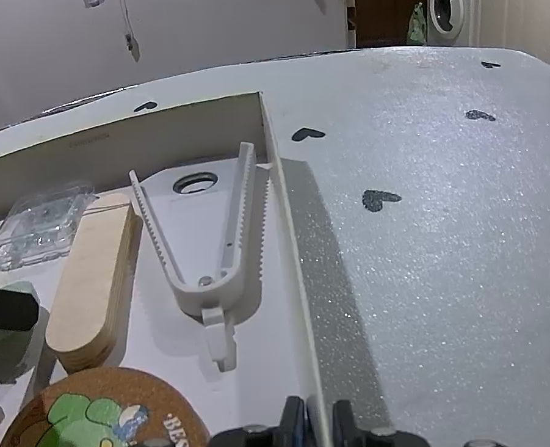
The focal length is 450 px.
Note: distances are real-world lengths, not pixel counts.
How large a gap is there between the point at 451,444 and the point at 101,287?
0.575 ft

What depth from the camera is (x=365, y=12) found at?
9.487ft

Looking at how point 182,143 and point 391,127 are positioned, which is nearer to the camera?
point 182,143

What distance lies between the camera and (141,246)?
264 millimetres

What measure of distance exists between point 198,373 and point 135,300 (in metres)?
0.063

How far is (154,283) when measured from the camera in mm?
234

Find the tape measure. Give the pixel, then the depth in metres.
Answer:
(5, 352), 0.206 metres

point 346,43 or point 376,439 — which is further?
point 346,43

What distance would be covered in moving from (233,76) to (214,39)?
0.713 meters

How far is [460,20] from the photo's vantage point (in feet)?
7.839

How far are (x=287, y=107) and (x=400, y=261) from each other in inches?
9.47

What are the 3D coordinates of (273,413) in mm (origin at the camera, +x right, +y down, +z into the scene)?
(-2, 72, 163)

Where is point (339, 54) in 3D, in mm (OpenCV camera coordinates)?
(80, -225, 567)

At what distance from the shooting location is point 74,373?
19.1cm

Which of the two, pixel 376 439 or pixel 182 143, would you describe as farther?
pixel 182 143

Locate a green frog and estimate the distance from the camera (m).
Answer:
(96, 434), 0.153 m

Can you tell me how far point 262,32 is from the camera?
1.160 meters

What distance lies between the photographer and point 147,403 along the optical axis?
163 mm

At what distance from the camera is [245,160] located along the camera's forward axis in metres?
0.304
